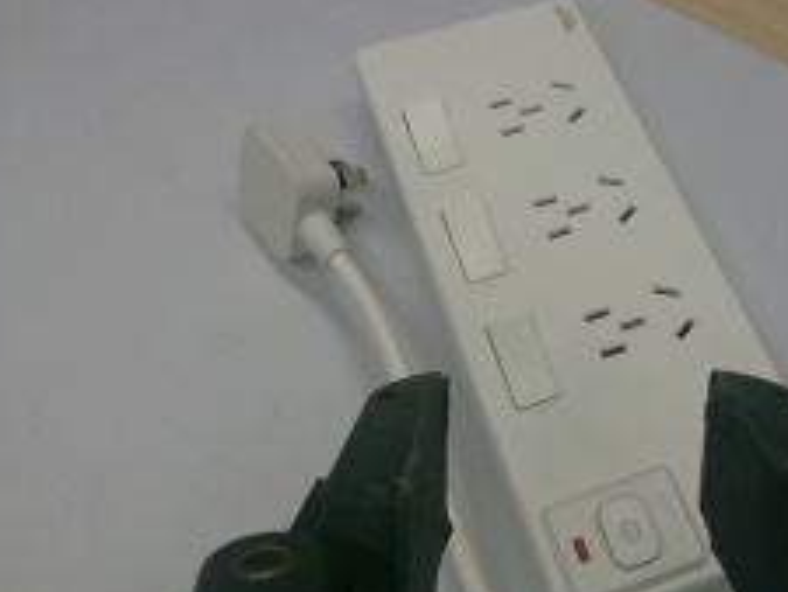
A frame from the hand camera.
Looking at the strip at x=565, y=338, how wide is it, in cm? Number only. 8.4
